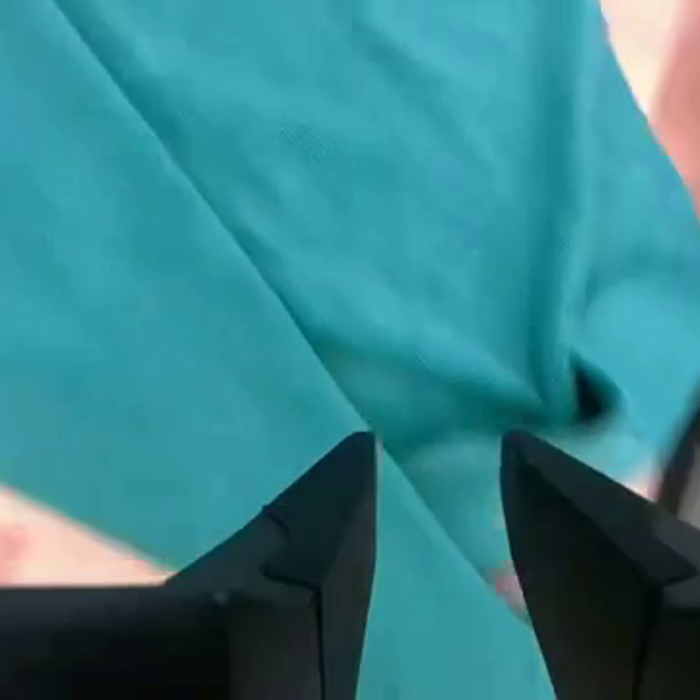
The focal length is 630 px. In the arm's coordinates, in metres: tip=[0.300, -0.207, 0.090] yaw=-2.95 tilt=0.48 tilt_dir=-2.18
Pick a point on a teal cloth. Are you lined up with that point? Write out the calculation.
Teal cloth: at (181, 234)
Where the gripper would land: (323, 414)
Gap right in the picture: about -0.040 m
Gap up in the picture: about 0.052 m
Picture right, in the arm's axes = (cos(yaw), sin(yaw)) = (cos(-2.95), sin(-2.95)) = (-0.982, -0.190)
Picture up, in the arm's axes = (-sin(yaw), cos(yaw)) = (0.190, -0.982)
Move = gap right * picture right + gap up * picture up = -0.040 * (-0.982, -0.190) + 0.052 * (0.190, -0.982) = (0.049, -0.043) m
Goal = tip + move = (0.300, -0.207) + (0.049, -0.043) = (0.349, -0.250) m
Distance to move = sqrt(0.049^2 + (-0.043)^2) = 0.065 m
Lined up (within 0.02 m)? 0.065 >= 0.02, so no
